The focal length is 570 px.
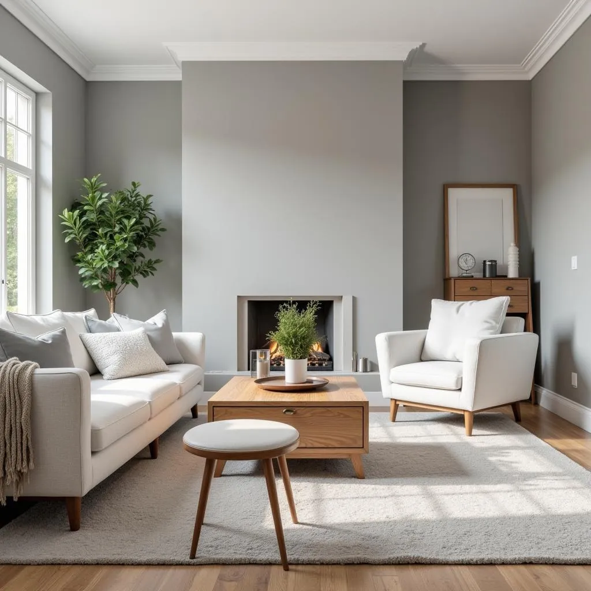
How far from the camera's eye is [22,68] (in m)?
4.14

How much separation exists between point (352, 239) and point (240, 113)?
144 centimetres

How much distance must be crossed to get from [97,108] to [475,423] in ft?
14.1

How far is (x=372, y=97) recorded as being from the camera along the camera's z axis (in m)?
4.87

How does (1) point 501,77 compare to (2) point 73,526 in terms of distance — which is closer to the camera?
(2) point 73,526

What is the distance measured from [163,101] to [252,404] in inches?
139

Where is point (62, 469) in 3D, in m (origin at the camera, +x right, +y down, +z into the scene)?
(-0.91, 0.68, 2.22)

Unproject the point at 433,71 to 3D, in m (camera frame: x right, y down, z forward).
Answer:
(1.26, -2.05, 5.22)

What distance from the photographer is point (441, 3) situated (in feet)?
13.3

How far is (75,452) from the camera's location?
7.27 feet

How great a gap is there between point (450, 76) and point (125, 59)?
2952 mm

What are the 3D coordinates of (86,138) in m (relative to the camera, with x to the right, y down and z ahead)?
(-1.95, -1.47, 5.32)

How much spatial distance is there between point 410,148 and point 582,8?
1720 millimetres

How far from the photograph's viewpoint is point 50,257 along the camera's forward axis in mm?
4672

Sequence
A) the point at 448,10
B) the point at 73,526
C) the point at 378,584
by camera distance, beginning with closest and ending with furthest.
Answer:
1. the point at 378,584
2. the point at 73,526
3. the point at 448,10

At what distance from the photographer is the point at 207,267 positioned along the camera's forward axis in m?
4.91

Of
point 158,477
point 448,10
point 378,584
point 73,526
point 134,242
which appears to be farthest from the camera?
point 134,242

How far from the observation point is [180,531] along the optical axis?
7.27 ft

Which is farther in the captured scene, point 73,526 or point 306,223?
point 306,223

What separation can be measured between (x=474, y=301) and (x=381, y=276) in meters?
0.85

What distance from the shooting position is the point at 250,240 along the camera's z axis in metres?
4.89

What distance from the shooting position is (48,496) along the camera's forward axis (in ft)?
7.36

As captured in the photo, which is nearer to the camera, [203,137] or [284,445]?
[284,445]
